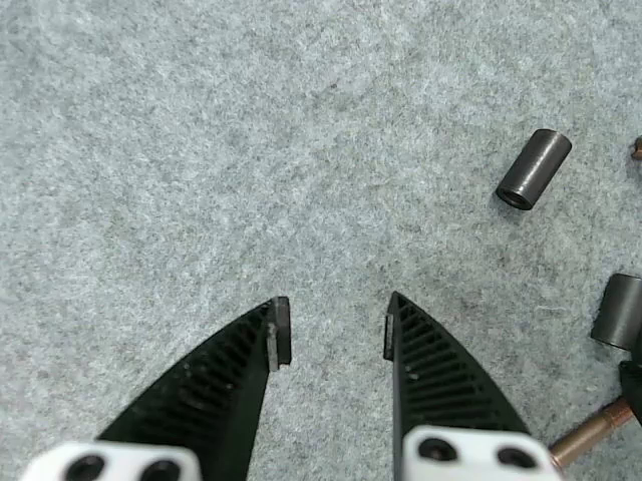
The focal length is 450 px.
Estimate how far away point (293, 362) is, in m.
0.189
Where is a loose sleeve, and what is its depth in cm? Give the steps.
Location: (534, 168)
Edges: (510, 204), (558, 132)
Span in pixels = sqrt((558 - 510)^2 + (204 - 132)^2) = 87 px
Actual span ≈ 3.4 cm
Depth = focal length * actual span / span in pixels = 450 * 3.4 / 87 = 17.6 cm
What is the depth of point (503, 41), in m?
0.195
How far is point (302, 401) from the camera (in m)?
0.190
